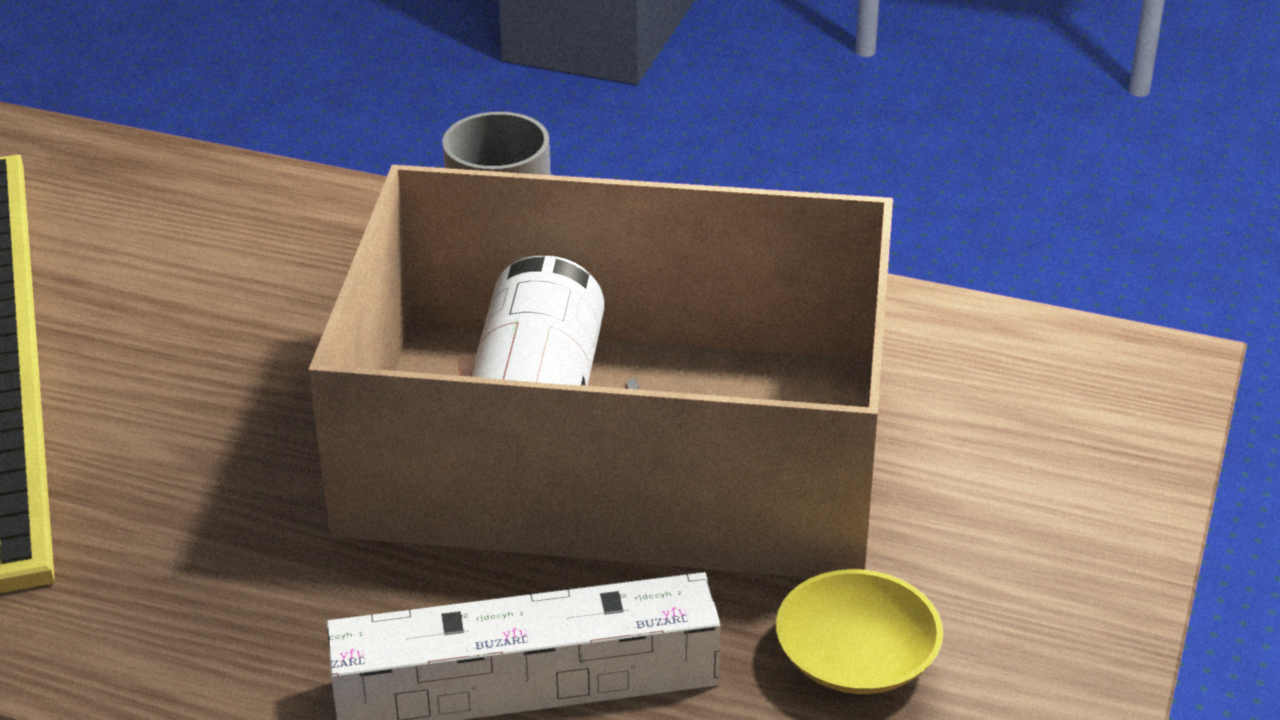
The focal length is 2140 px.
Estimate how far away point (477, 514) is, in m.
1.179
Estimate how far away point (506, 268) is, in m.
1.262
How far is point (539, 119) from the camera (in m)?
2.864
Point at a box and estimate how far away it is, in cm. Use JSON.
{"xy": [526, 651], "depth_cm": 107.2}
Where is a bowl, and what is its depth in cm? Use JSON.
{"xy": [859, 630], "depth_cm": 113.8}
